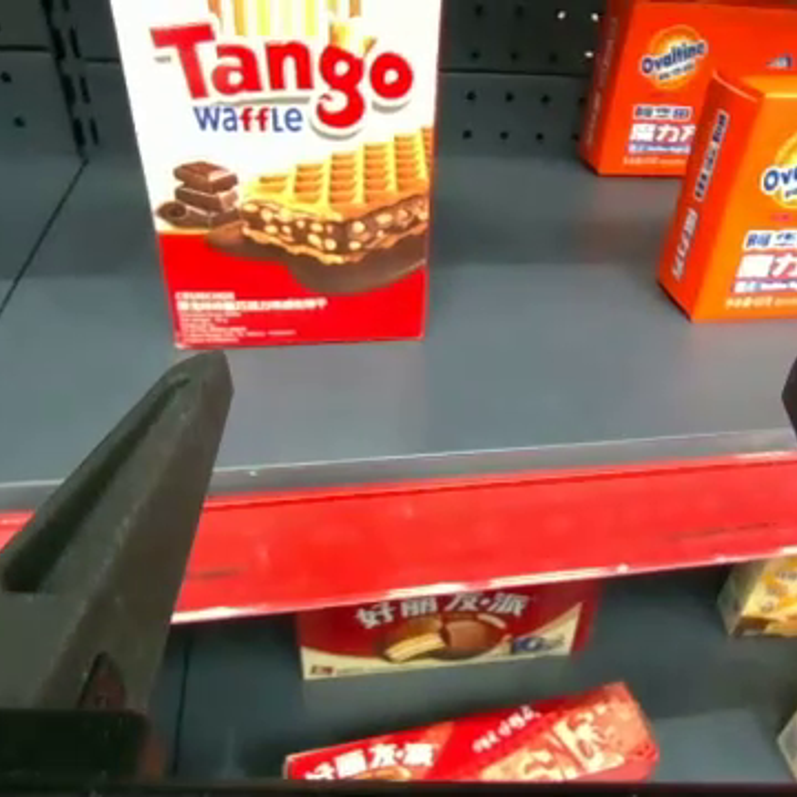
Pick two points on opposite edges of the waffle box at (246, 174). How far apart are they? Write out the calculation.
Physical span ~ 10.6 cm
Edges: (145, 174), (432, 174)
Apparent span = 432 - 145 = 287 px
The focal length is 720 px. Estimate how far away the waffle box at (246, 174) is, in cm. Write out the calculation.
Distance from the camera = focal length * physical span / apparent span = 720 * 10.6 / 287 = 26.6 cm
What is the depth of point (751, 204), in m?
0.311
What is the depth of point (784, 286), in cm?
33.8
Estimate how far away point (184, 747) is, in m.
0.592
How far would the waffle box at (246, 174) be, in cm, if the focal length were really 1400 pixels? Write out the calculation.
Distance from the camera = focal length * physical span / apparent span = 1400 * 10.6 / 287 = 51.7 cm
